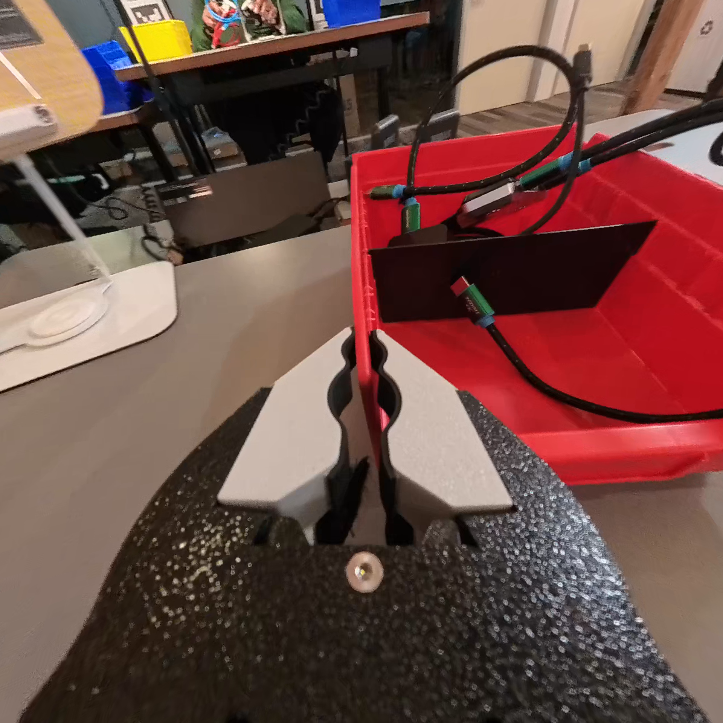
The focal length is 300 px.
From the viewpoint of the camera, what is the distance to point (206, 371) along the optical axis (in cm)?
27.0

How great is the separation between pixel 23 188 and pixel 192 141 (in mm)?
1041

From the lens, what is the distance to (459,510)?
0.206ft

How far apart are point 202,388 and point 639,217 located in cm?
36.0

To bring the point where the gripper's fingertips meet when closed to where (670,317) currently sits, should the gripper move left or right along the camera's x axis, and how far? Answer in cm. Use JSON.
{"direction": "right", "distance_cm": 20.1}

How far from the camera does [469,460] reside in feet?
0.240

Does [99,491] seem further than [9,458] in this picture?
No

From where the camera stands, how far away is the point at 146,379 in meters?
0.272

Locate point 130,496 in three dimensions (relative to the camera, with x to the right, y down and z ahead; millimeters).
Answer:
(-153, 90, 201)

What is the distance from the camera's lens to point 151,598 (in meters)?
0.049

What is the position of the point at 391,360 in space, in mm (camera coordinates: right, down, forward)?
(11, 0, 109)

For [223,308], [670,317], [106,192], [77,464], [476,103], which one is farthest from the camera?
[476,103]

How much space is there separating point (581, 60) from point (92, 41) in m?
3.975

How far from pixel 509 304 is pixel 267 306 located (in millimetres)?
234

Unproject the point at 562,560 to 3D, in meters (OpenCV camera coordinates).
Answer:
(0.036, 0.036, 0.055)

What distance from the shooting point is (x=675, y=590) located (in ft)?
0.459

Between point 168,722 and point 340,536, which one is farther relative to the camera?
point 340,536

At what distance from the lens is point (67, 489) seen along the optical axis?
8.22 inches

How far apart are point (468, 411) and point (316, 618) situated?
2.42 inches

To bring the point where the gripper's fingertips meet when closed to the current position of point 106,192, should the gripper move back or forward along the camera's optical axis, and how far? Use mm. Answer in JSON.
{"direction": "forward", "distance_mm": 1711}

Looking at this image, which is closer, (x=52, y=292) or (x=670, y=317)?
(x=670, y=317)

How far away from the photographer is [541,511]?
0.062 m

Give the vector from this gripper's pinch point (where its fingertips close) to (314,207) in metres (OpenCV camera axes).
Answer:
(-0.076, -0.235, 0.339)

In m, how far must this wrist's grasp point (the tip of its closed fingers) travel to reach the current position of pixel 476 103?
4.560

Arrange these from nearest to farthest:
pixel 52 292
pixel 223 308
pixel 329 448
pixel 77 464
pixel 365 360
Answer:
pixel 329 448 → pixel 365 360 → pixel 77 464 → pixel 223 308 → pixel 52 292

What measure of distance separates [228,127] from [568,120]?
195.0 centimetres

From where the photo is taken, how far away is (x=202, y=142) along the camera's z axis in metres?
2.081
